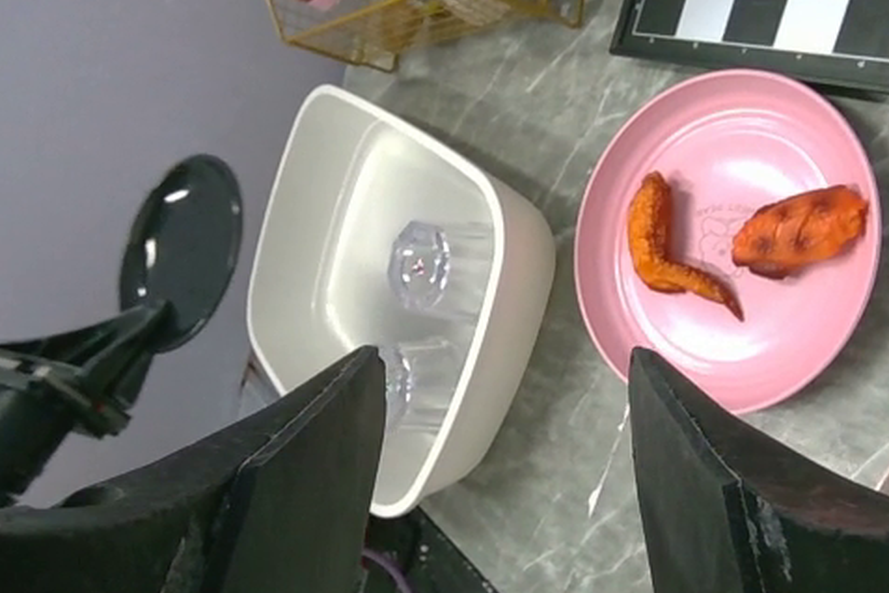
<question>To tow the pink plate at <738, 138> further from the centre of the photo, which side of it should the rope be tied to, right or left?
1. right
2. left</question>
<answer>1</answer>
<question>Which half of the picture (right or left) would you mask so that the pink plate at <738, 138> disappears?
1. right
2. left</question>
<answer>1</answer>
